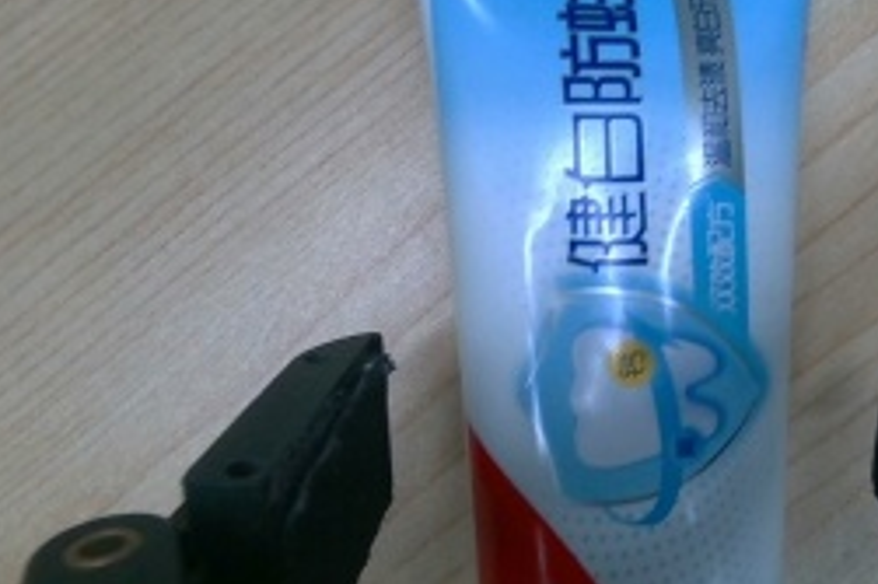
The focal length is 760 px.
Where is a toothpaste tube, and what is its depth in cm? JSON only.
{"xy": [617, 26], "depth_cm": 10.0}
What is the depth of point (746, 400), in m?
0.096
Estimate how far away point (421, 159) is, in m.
0.118
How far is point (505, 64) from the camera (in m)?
0.099
